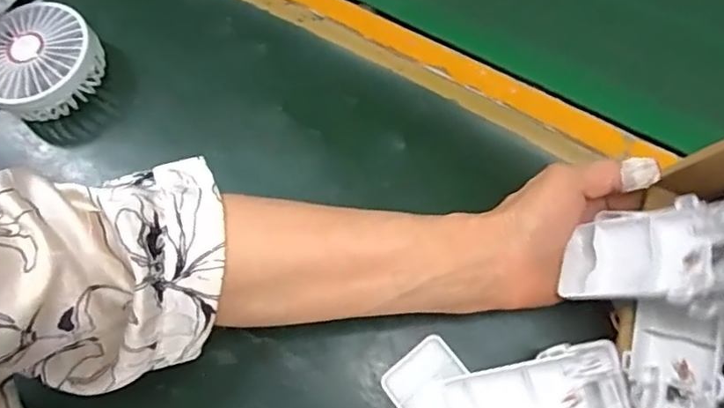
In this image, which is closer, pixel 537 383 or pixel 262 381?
pixel 537 383

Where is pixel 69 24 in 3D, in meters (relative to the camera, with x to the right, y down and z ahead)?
(-0.220, -0.136, 0.436)

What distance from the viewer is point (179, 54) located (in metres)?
0.468

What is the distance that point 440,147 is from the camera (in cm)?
41.2

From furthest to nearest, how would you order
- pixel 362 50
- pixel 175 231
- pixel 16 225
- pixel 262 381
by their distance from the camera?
1. pixel 362 50
2. pixel 262 381
3. pixel 175 231
4. pixel 16 225

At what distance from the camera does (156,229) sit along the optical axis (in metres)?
0.301

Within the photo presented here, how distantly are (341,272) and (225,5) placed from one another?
0.900 ft

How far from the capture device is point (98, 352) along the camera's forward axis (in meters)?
0.345

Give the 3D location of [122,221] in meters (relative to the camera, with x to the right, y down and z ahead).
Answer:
(-0.115, 0.008, 0.288)

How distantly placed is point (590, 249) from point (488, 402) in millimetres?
104

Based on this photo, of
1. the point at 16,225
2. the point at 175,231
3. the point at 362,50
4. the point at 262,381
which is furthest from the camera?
the point at 362,50

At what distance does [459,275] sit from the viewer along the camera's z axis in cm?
32.0

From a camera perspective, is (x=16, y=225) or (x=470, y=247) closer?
(x=16, y=225)

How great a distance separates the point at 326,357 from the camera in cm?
38.3

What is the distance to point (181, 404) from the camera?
0.383m

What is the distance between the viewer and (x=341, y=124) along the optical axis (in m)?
0.427

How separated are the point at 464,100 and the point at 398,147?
0.062 metres

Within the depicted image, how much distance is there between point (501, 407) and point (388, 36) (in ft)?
0.906

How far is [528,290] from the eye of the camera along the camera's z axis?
0.326 m

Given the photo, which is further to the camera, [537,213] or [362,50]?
[362,50]

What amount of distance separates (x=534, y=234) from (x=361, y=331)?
0.430 ft

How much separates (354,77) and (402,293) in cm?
18.6

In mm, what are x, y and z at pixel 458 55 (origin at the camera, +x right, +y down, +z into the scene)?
(74, -114, 440)
